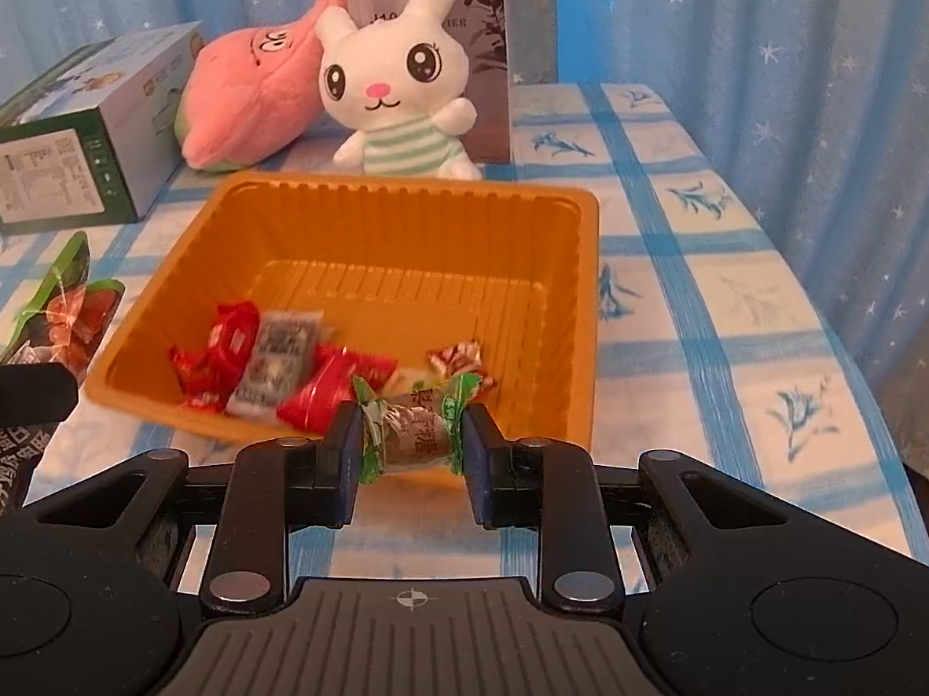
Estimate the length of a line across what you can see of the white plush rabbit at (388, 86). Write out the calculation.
Actual size ~ 11.8 cm
Edge pixels: (321, 98), (469, 73)
Size in pixels = sqrt((469 - 321)**2 + (98 - 73)**2) = 150 px
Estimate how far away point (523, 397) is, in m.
0.336
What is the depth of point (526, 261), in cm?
39.4
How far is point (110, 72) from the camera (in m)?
0.532
